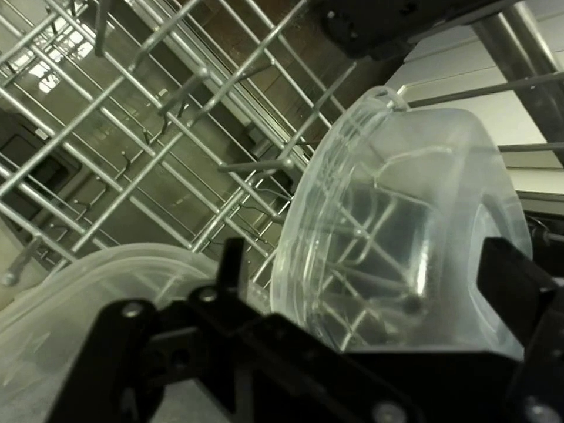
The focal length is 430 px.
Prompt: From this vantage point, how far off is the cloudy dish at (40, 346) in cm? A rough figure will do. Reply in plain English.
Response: The cloudy dish at (40, 346) sits 17 cm from the camera.

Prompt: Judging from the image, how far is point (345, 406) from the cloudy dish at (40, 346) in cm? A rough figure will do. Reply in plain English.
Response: Going straight from point (345, 406) to the cloudy dish at (40, 346) covers 14 cm.

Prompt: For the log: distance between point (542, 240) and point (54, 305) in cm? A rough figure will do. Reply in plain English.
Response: Measured point to point, point (542, 240) and point (54, 305) are 30 cm apart.

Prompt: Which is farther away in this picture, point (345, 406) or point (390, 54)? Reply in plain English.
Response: Of point (345, 406) and point (390, 54), the more distant from the viewpoint is point (390, 54).

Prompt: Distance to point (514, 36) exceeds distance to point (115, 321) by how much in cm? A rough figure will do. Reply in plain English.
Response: Relative to point (115, 321), point (514, 36) is further back by 10 cm.

